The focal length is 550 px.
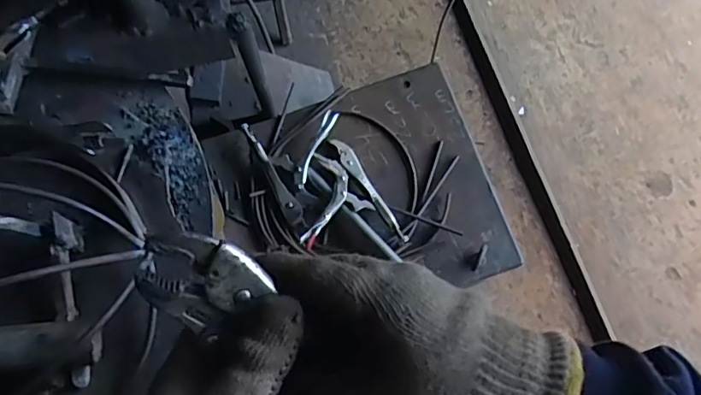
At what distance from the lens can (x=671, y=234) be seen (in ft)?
4.292

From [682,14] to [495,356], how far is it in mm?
1670

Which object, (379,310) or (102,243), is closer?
(379,310)

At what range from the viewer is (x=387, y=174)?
2.588 ft

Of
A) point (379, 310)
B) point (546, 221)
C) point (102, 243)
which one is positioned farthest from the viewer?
point (546, 221)

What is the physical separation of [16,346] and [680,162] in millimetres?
1454

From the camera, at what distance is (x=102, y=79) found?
526 millimetres

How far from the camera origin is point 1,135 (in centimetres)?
47.7

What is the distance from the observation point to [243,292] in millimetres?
271

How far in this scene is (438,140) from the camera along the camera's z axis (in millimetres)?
790

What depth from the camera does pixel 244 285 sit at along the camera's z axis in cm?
27.0

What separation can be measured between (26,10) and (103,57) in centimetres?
8.4

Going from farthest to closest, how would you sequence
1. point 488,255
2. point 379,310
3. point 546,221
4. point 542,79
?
1. point 542,79
2. point 546,221
3. point 488,255
4. point 379,310

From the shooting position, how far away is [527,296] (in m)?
1.229

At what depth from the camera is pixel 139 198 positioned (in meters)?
0.457

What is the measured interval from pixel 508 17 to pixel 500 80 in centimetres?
20.9

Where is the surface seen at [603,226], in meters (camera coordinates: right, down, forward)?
(0.587, 0.069, 1.285)

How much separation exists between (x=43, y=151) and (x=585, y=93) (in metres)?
1.302

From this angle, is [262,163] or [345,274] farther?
[262,163]

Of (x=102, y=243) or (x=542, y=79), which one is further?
(x=542, y=79)

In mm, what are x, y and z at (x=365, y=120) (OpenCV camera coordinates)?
(22, -114, 815)

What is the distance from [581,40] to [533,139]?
360 mm

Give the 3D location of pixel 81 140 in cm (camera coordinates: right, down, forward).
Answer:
(-22.9, -4.8, 47.1)
